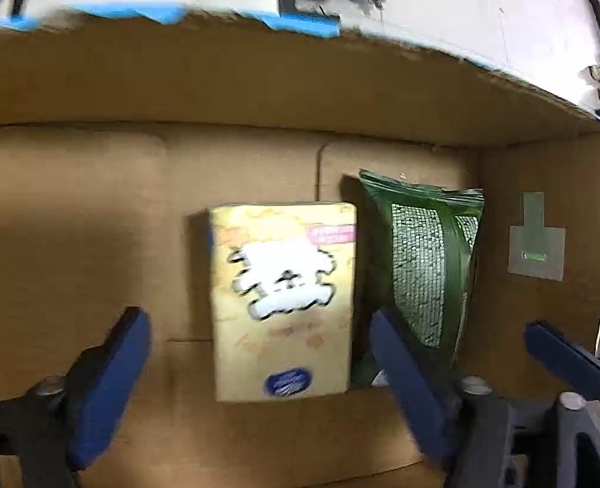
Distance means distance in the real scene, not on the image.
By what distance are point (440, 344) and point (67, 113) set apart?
0.694 feet

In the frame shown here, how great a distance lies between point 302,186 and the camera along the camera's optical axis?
0.624 ft

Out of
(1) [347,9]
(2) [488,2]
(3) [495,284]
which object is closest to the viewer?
(3) [495,284]

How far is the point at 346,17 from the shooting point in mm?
945

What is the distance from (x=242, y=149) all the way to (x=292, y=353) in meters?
0.102

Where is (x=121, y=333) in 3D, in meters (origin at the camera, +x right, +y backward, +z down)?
(-0.048, -0.091, 0.026)

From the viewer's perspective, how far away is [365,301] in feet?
0.593

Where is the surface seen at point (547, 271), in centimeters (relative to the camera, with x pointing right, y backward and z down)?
(14.1, -17.4, 1.8)

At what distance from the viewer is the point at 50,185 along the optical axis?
155 millimetres

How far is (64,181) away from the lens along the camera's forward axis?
0.157 metres

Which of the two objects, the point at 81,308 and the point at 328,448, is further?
the point at 328,448

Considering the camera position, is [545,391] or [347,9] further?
[347,9]

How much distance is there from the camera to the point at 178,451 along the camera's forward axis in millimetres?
192

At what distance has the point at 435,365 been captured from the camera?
0.085 meters

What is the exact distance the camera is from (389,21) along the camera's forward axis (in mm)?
983

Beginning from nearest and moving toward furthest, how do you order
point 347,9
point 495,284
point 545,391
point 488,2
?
point 545,391 → point 495,284 → point 347,9 → point 488,2

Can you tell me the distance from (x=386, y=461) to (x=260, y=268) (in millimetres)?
201

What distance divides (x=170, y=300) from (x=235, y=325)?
0.175 feet

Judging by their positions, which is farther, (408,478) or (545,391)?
(408,478)

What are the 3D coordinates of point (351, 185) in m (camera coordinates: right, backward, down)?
(0.028, -0.193, -0.031)

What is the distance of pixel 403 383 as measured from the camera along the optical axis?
92 millimetres

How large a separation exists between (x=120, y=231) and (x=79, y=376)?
0.111 m

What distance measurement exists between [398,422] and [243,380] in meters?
0.149
